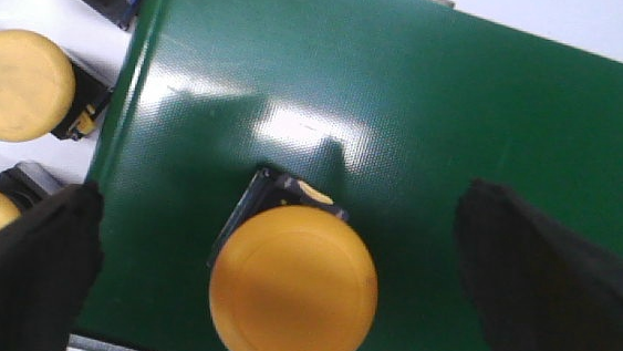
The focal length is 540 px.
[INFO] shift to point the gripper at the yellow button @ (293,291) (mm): right: 3 / down: 22
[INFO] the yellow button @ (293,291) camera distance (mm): 137
